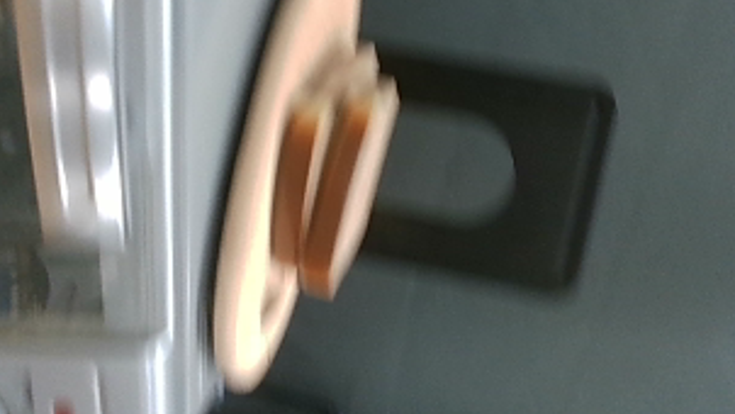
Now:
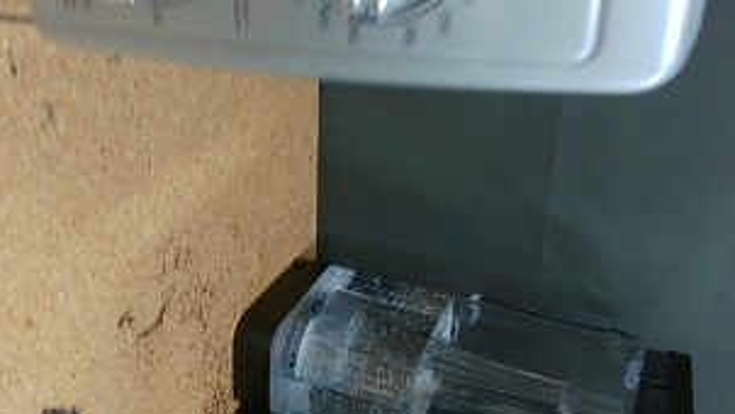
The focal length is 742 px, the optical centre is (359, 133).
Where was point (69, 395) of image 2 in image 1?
out of view
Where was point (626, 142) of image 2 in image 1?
hidden
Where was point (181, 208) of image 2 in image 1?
out of view
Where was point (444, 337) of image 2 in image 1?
out of view
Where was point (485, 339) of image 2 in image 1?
out of view
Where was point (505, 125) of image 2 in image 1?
hidden
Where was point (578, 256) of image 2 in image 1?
[296, 365]
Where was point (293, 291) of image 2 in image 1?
hidden
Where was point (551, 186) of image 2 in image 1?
hidden
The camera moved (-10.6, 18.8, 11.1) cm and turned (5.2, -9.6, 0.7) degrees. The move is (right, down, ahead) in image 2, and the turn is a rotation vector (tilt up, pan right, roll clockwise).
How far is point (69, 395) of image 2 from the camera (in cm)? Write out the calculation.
Same point in image 1: out of view, so can't triangulate
Depth by eye ≈ 37.0 cm
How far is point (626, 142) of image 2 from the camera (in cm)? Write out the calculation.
Same point in image 1: hidden, so can't triangulate
Depth by eye ≈ 51.9 cm
